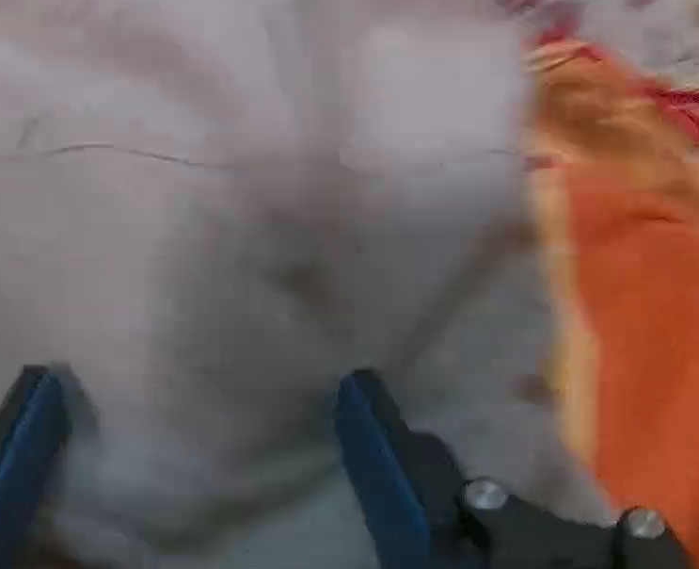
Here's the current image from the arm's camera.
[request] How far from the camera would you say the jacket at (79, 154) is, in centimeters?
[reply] 12.2 centimeters
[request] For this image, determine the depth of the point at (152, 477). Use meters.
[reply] 0.098 meters
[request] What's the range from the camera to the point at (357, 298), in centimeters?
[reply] 12.8 centimeters
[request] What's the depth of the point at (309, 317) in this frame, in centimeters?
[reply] 12.2 centimeters
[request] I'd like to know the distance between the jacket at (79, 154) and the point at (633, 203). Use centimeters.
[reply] 15.5 centimeters
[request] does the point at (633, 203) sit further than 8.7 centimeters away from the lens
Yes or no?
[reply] yes
